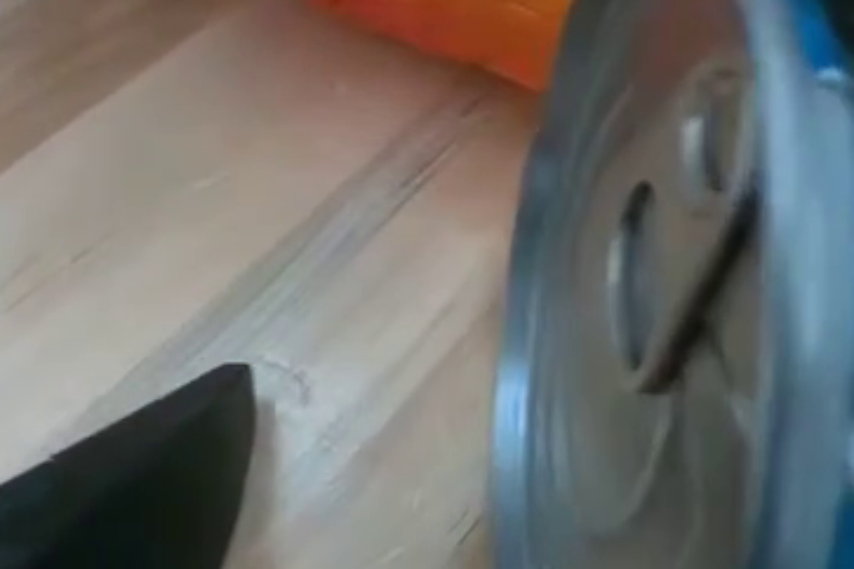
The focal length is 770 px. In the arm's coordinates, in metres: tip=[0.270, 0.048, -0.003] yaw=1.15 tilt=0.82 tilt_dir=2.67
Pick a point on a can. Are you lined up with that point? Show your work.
Can: at (836, 396)
Spot straight below the gripper: (497, 403)
Error right in the picture ≈ 0.009 m
Error up in the picture ≈ -0.021 m
Picture right, in the arm's axes = (cos(yaw), sin(yaw)) = (cos(1.15), sin(1.15)) = (0.408, 0.913)
Picture up, in the arm's axes = (-sin(yaw), cos(yaw)) = (-0.913, 0.408)
Move = error right × picture right + error up × picture up = 0.009 × (0.408, 0.913) + (-0.021) × (-0.913, 0.408) = (0.023, 0.000) m
Target = tip + move = (0.270, 0.048) + (0.023, 0.000) = (0.293, 0.048) m
Distance to move = √(0.023² + 0.000²) = 0.023 m
Lined up (within 0.02 m)? 0.023 ≥ 0.02, so no
